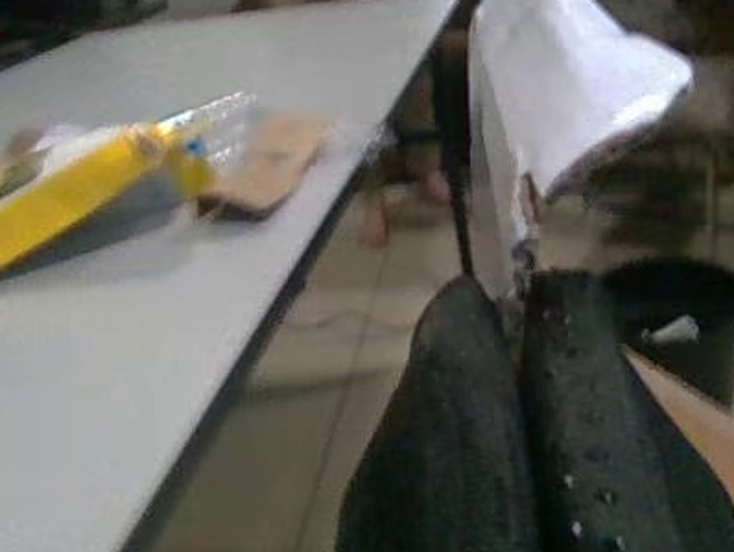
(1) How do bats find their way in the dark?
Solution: Many bats make high-pitched calls and listen for the echoes.
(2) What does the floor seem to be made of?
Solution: Smooth tiles
(3) Between the spot near (556,69) and the spot at pixel (198,364), how far is it? Give it in meters.
Solution: Roughly 0.291 m
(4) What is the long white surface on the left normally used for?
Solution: Working or putting things on
(5) Give me the depth of the spot near (556,69). Give it in meters.
Solution: Roughly 0.095 m
(6) Does the spot at pixel (255,253) fall at a range of less than 0.8 m from the camera?
Solution: Yes
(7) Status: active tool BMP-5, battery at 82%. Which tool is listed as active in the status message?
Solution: BMP-5
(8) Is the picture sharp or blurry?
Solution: It is blurry and grainy, with soft edges throughout.
